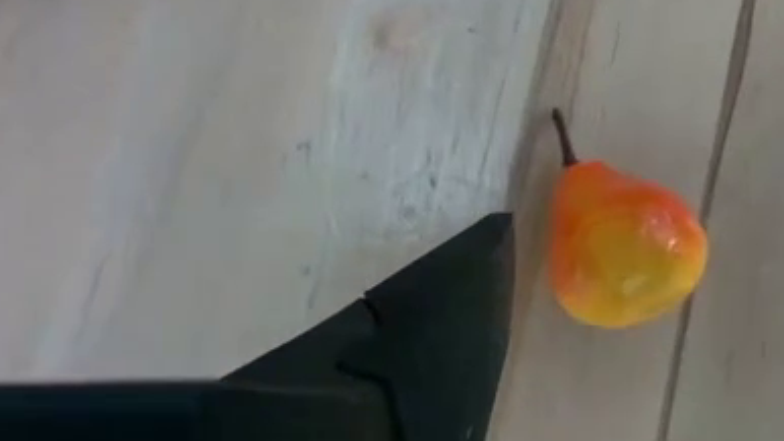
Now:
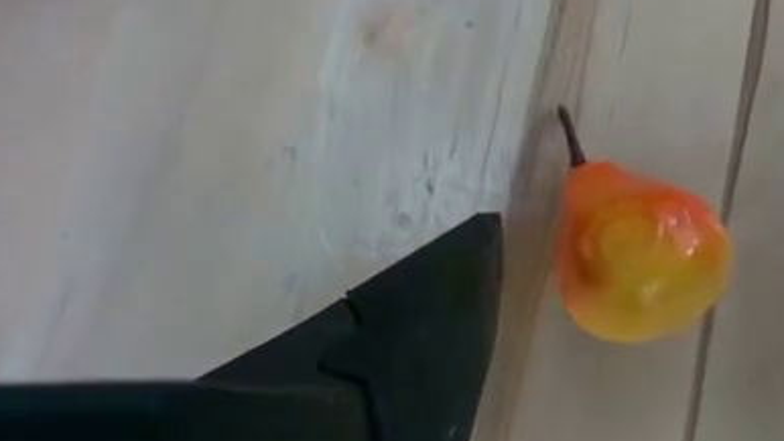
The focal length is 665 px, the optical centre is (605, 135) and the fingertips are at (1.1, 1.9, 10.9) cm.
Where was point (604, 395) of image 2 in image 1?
[589, 374]
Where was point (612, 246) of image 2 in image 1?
[599, 243]
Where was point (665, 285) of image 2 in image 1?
[646, 278]
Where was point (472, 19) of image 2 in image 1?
[474, 24]
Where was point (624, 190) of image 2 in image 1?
[612, 190]
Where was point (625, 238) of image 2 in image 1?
[610, 236]
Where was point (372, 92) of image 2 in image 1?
[381, 92]
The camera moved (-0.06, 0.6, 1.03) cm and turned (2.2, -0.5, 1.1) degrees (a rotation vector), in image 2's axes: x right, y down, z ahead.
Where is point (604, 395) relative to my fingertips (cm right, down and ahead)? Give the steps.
Match in image 1: (589, 374)
Lens distortion: small
With the camera's turn undone = (589, 374) rotated by (-2.2, 0.5, -1.1) degrees = (600, 403)
Shift in y = 403 - 395 = 8 px, too small to triangulate
Depth ~ 13.1 cm
Right of the camera = (x - centre x) * depth / focal length = (604 - 605) * 13.1 / 665 = 0.0 cm
Down from the camera = (y - centre y) * depth / focal length = (395 - 135) * 13.1 / 665 = 5.1 cm
Offset = (right, down, depth) - fingertips = (0.0, 5.1, 13.1) - (1.1, 1.9, 10.9) = (-1.1, 3.2, 2.2) cm
Is that point where the fingertips would close? no
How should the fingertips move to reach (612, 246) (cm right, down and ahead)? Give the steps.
Match in image 1: (599, 243)
Lens distortion: small
With the camera's turn undone = (599, 243) rotated by (-2.2, 0.5, -1.1) degrees = (607, 269)
Shift in y = 269 - 246 = 23 px
Pixels from centre = 269 - 135 = 134 px
Depth = (focal length * move down - pixels from centre * move ahead) / shift = (665 * 0.6 - 134 * 1.03) / 23 = (399 - 138.02) / 23 = 260.98 / 23 = 11.3 cm
Right of the camera = (x - centre x) * depth / focal length = (612 - 605) * 11.3 / 665 = 0.1 cm
Down from the camera = (y - centre y) * depth / focal length = (246 - 135) * 11.3 / 665 = 1.9 cm
Offset = (right, down, depth) - fingertips = (0.1, 1.9, 11.3) - (1.1, 1.9, 10.9) = (-1.0, 0.0, 0.4) cm
Is that point where the fingertips would close? yes
